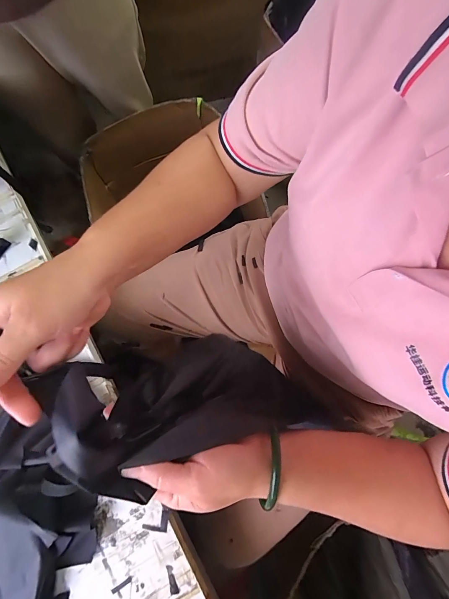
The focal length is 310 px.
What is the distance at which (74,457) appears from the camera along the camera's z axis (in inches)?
7.46

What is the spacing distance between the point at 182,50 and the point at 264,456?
1.358 m

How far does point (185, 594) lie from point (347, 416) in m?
0.308

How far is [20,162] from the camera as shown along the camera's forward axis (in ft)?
3.292

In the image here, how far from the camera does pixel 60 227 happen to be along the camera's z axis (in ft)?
3.403

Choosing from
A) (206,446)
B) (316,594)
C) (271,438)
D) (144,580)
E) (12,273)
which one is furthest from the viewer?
(316,594)

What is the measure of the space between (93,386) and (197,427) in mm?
234

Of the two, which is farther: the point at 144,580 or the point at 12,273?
the point at 12,273

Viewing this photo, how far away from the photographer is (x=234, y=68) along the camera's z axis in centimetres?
127.8

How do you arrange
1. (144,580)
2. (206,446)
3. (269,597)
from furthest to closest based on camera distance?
1. (269,597)
2. (144,580)
3. (206,446)

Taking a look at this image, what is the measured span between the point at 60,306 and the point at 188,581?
383 mm

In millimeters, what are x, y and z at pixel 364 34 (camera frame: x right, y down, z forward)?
(86, -163, 189)

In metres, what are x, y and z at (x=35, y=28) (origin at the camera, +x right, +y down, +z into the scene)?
(-0.319, -0.456, 0.516)

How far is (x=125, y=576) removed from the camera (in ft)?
1.242

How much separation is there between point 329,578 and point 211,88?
1.755 m

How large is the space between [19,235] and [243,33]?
1.214 meters

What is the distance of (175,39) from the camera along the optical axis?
107.8 centimetres

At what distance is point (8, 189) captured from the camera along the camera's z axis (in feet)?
1.624

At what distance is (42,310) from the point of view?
207 millimetres

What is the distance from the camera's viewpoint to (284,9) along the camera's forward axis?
0.785m

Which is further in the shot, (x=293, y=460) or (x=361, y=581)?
(x=361, y=581)

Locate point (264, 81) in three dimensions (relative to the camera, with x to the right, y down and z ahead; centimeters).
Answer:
(3.6, -19.5, 27.3)

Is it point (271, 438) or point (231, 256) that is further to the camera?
point (231, 256)
